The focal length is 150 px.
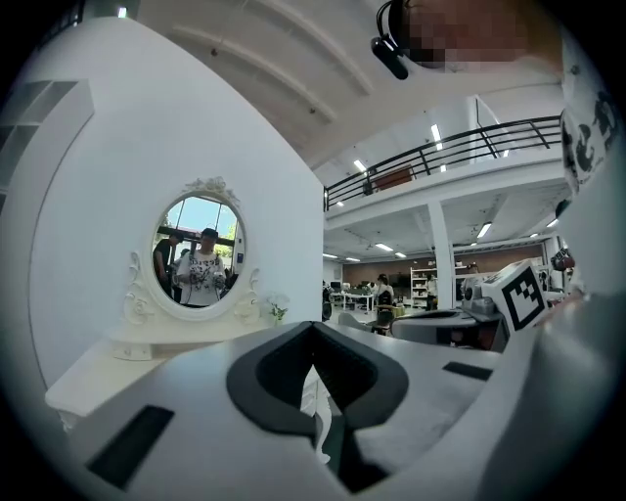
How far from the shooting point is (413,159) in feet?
7.959

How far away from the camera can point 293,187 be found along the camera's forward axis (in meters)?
1.081

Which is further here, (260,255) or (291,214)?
(291,214)

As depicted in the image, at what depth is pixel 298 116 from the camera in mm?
3220

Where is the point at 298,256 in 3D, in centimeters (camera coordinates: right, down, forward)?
(-10.3, 4.7, 104.9)

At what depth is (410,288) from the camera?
5.939m

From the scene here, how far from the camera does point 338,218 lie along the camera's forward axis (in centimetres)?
356.0

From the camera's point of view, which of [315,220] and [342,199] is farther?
[342,199]

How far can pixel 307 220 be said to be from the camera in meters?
1.163

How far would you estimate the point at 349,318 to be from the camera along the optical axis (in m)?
1.433

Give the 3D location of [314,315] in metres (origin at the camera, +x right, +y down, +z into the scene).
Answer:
(0.010, 0.516, 1.110)

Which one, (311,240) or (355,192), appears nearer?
(311,240)

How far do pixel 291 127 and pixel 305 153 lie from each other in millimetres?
891

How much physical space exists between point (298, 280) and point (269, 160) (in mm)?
870

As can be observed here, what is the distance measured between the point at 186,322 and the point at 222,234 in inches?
18.07

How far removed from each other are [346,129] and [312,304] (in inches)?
180.33

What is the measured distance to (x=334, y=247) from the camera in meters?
5.086

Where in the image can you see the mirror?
(198, 257)
